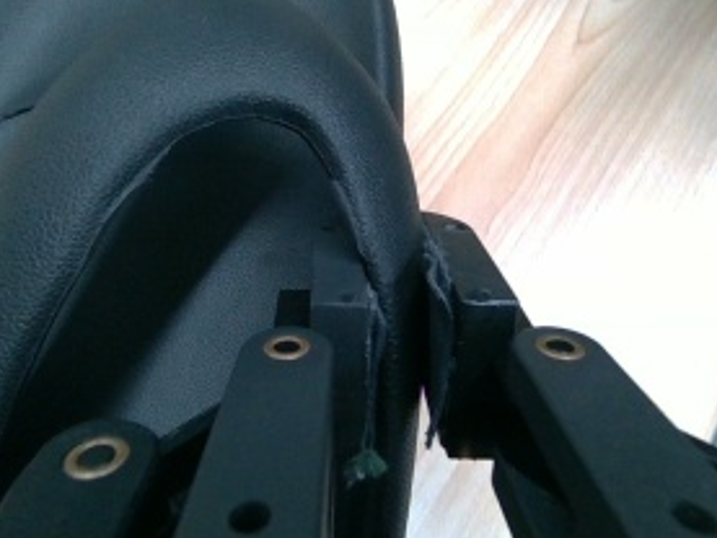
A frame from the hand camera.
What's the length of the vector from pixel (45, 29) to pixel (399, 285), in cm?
13.3 centimeters.
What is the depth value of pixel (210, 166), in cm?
11.9 centimeters.
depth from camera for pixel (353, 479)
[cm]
8.2 centimeters.
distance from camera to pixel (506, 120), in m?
0.211 meters.
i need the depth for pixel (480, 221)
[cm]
20.0 centimeters.
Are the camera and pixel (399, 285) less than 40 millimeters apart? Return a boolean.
False
